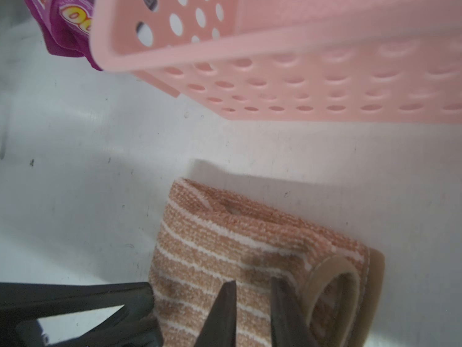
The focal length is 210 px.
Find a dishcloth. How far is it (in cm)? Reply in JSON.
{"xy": [226, 238], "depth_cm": 11.2}
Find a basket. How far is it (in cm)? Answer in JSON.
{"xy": [351, 49], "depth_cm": 5.9}
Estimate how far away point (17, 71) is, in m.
0.281
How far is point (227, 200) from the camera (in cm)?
13.4
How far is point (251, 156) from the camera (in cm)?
13.8
